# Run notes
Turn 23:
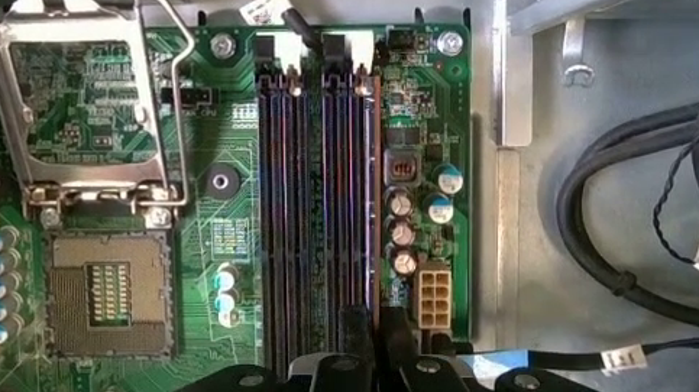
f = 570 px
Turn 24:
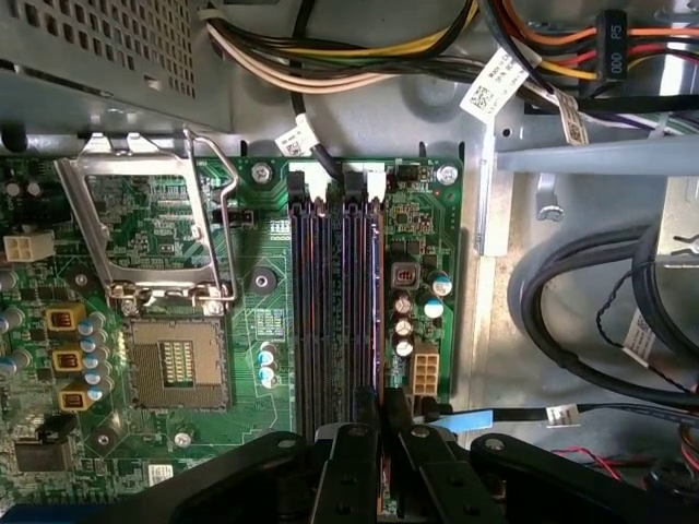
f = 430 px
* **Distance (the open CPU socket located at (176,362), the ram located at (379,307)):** 9.1 cm
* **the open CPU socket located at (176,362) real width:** 4.1 cm
